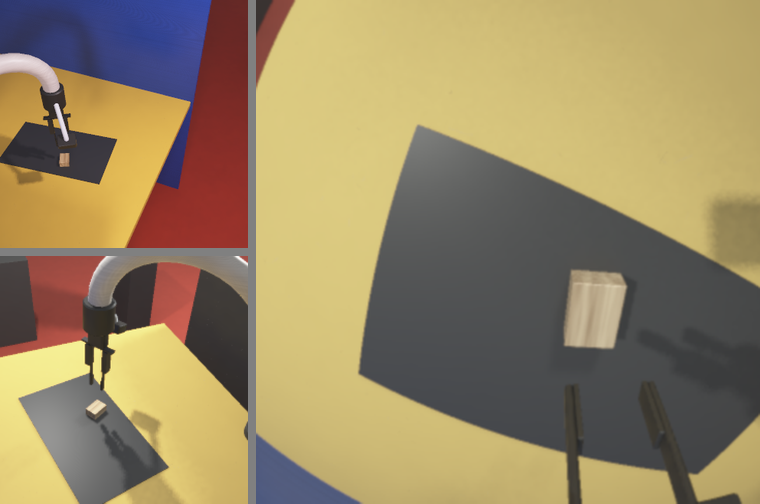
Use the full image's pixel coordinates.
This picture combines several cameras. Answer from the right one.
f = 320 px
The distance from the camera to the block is 19.2 cm.
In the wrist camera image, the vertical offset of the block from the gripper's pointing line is 0.4 cm up.
